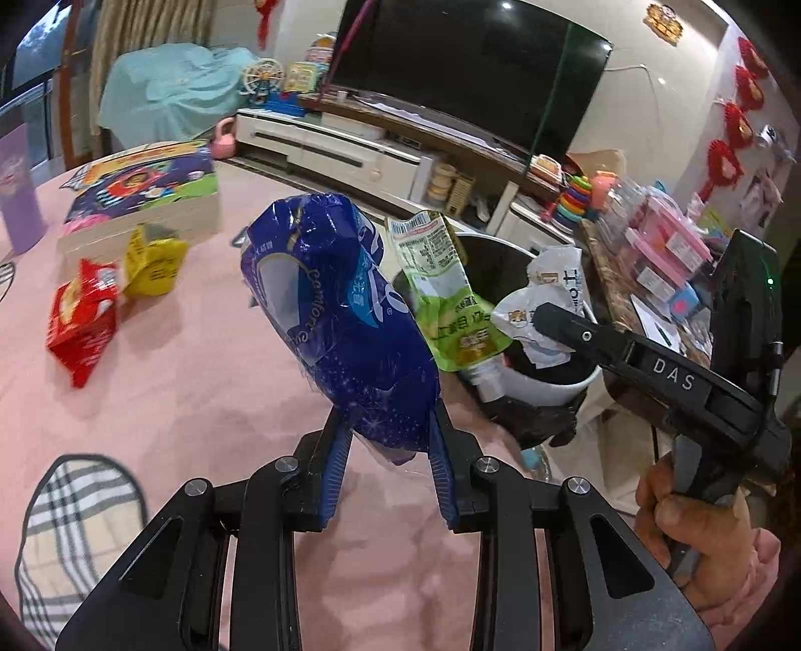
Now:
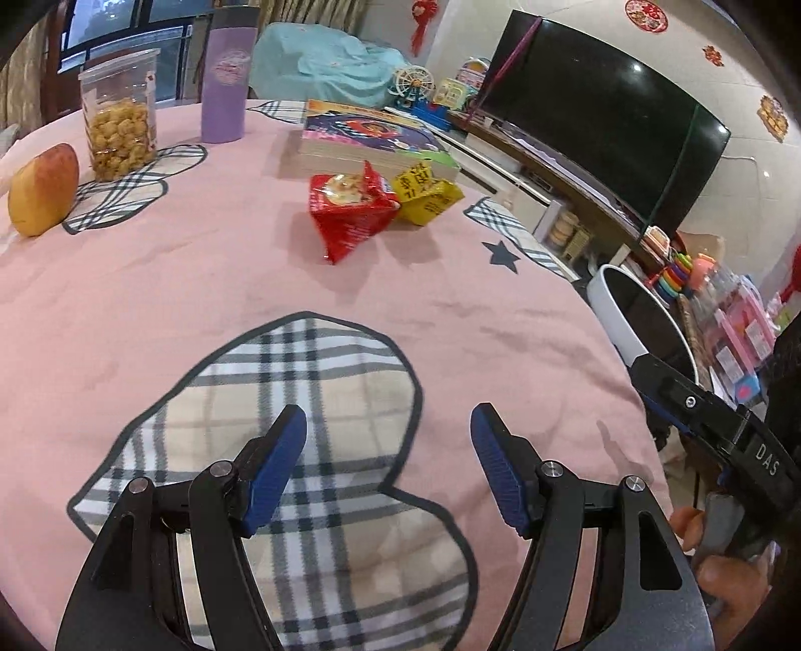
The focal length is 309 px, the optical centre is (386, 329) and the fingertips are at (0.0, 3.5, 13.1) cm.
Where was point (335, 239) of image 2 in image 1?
[75, 361]
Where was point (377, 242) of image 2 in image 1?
[120, 339]
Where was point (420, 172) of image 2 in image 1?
[137, 241]
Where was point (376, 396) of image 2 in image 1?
[117, 529]
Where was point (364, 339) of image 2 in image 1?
[102, 473]
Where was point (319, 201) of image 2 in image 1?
[54, 329]
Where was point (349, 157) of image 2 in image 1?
[101, 237]
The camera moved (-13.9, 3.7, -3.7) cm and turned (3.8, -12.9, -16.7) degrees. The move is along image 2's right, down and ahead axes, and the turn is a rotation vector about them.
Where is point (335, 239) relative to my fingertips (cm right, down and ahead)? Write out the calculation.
Match in image 1: (75, 361)
Lens distortion: too large to triangulate
Estimated depth: about 20.4 cm
Right of the camera: about -3.5 cm
Down from the camera: about -6.2 cm
From the fingertips = (right, down, depth) - fingertips = (-3.5, -6.2, 20.4) - (0.0, 3.5, 13.1) = (-3.5, -9.7, 7.3) cm
Between the fingers? no
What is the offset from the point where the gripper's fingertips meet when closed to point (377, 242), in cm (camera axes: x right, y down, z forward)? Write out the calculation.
Match in image 1: (120, 339)
Lens distortion: too large to triangulate
Estimated depth: about 23.5 cm
Right of the camera: about -0.7 cm
Down from the camera: about -6.8 cm
From the fingertips = (right, down, depth) - fingertips = (-0.7, -6.8, 23.5) - (0.0, 3.5, 13.1) = (-0.7, -10.3, 10.4) cm
Between the fingers? no
